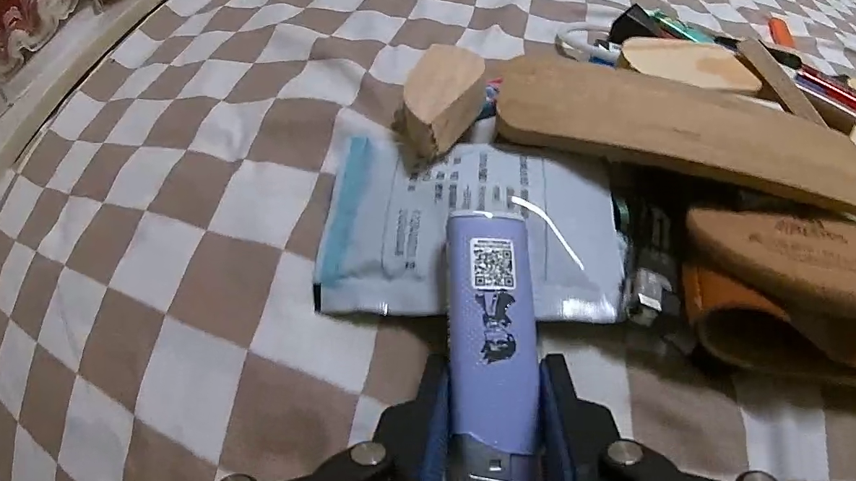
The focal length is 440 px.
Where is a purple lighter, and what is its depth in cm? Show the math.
Pixel: (494, 399)
Opposite edges: (449, 356), (536, 352)
Size in the image = sqrt((536 - 449)^2 + (356 - 352)^2) = 87 px
Real size ≈ 2.2 cm
Distance from the camera = focal length * real size / size in the image = 440 * 2.2 / 87 = 11.1 cm
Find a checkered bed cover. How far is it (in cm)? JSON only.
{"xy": [133, 343], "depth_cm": 11.8}
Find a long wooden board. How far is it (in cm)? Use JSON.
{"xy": [554, 102], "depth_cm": 15.1}
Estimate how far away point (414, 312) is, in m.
0.128
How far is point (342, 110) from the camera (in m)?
0.181
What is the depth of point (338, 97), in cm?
18.7
